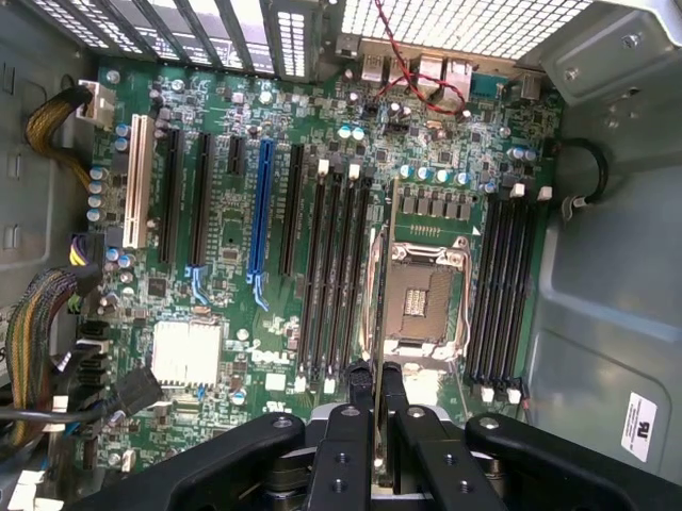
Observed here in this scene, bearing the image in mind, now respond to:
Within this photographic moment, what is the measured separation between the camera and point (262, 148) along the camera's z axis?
10.99 inches

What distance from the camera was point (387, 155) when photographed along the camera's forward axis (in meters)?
0.29

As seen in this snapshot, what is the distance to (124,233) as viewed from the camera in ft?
0.89

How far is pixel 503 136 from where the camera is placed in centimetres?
30.0

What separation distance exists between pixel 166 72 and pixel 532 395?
1.127 ft

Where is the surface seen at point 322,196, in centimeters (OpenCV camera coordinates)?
(-1.2, -4.4, 28.9)

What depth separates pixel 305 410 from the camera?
0.31 metres

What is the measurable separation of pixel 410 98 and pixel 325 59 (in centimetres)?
6.4

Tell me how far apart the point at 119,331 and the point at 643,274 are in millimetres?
324

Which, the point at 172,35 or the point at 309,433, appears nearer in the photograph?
the point at 309,433

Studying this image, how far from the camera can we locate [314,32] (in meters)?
0.21

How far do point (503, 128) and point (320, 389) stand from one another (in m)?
0.23

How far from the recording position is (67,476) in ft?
0.89

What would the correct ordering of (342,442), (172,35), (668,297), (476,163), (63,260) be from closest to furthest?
(342,442) → (668,297) → (172,35) → (63,260) → (476,163)

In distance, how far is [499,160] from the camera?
30.3 cm

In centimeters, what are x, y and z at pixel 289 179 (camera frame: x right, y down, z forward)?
(-3.4, -5.4, 28.2)

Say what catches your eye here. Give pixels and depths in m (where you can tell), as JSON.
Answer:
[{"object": "open processor socket", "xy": [425, 299], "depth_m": 0.306}, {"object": "ram", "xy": [380, 309]}]

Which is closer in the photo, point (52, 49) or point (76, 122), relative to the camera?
point (52, 49)
